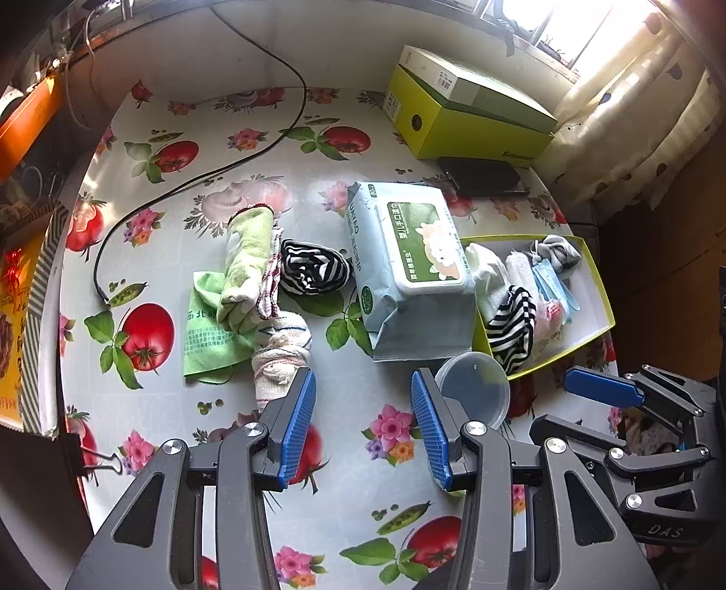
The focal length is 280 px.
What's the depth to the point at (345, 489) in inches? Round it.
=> 8in
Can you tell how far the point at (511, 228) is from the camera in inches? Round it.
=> 14in
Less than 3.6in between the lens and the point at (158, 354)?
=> no
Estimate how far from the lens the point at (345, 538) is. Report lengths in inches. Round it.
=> 7in
